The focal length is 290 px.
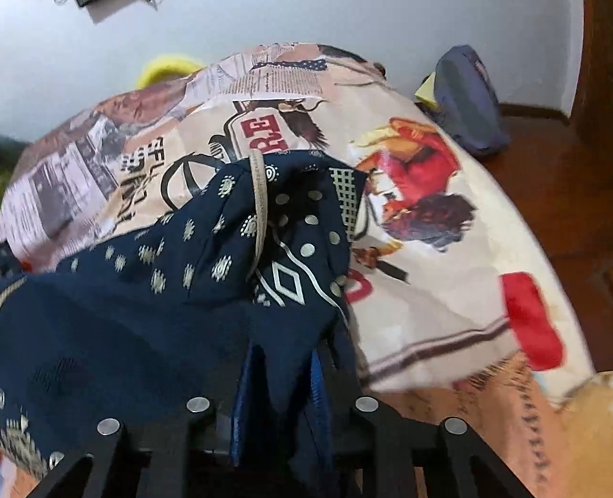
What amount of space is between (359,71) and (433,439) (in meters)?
0.46

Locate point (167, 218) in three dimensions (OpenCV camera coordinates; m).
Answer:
(-0.083, -0.020, 0.162)

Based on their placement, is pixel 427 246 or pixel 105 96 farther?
pixel 105 96

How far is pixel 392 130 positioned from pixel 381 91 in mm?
96

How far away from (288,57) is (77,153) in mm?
381

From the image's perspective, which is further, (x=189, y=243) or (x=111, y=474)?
(x=189, y=243)

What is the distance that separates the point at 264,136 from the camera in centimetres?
29.1

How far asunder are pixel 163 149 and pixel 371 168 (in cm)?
24.8

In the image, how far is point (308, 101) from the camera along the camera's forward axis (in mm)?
317

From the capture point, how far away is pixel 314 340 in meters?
0.12

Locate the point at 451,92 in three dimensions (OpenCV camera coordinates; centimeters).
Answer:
(58.5, -62.7, 94.3)

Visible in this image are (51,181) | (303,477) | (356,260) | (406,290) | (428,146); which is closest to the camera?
(303,477)

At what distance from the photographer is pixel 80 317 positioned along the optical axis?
11.4 cm

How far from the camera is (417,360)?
152 millimetres

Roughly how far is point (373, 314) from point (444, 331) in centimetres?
5.0

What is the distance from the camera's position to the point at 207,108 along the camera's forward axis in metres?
0.32

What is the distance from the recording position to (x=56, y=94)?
2.750ft

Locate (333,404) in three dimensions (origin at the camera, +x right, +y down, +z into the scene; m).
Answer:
(0.009, 0.045, 0.077)

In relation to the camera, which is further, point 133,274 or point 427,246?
point 427,246

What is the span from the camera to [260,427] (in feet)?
0.30

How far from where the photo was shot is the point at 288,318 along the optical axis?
5.10 inches

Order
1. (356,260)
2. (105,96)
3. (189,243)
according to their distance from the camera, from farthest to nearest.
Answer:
(105,96) → (356,260) → (189,243)

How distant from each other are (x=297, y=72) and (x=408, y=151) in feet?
0.67
